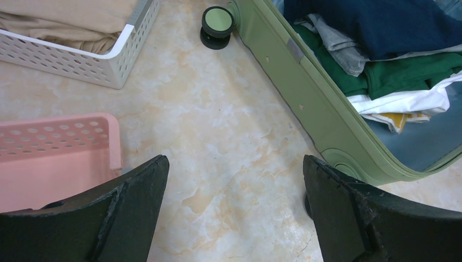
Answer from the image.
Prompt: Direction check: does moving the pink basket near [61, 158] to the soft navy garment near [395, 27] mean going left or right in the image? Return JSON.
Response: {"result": "right"}

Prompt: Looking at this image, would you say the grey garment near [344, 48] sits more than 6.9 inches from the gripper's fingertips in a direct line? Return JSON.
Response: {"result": true}

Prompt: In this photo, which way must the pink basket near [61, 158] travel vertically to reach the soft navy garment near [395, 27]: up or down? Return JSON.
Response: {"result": "up"}

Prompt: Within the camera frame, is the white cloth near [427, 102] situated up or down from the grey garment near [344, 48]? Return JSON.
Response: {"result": "down"}

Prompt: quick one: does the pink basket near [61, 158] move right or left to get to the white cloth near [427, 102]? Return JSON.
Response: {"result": "right"}

